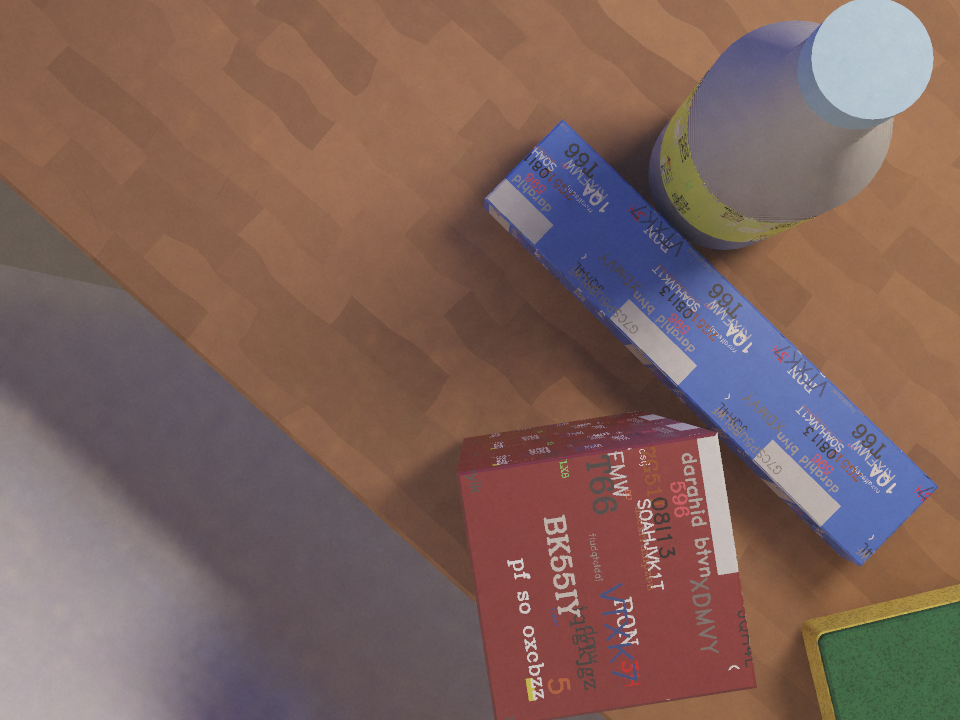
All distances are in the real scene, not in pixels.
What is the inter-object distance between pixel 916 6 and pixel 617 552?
30.8 centimetres

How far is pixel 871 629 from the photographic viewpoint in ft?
1.888

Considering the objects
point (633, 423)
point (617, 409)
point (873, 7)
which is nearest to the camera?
point (873, 7)

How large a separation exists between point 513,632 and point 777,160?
0.507 feet

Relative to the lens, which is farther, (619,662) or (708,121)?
(708,121)

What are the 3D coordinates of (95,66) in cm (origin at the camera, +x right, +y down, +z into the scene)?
(-15.2, -11.6, 61.3)

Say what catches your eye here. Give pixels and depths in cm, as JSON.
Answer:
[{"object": "bottle", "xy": [788, 123], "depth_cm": 42.4}]

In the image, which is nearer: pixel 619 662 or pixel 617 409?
pixel 619 662

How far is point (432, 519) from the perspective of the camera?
612 millimetres

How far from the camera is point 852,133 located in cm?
40.8

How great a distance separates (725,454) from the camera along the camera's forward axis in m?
0.612

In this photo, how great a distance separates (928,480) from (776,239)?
0.364 ft

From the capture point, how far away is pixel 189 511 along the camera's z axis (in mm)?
811

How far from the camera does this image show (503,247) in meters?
0.612

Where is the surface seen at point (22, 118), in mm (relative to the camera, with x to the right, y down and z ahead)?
(-181, -95, 613)

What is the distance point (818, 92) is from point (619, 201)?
196 mm

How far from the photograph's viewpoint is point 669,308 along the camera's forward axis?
57.7 centimetres

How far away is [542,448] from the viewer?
0.464 meters
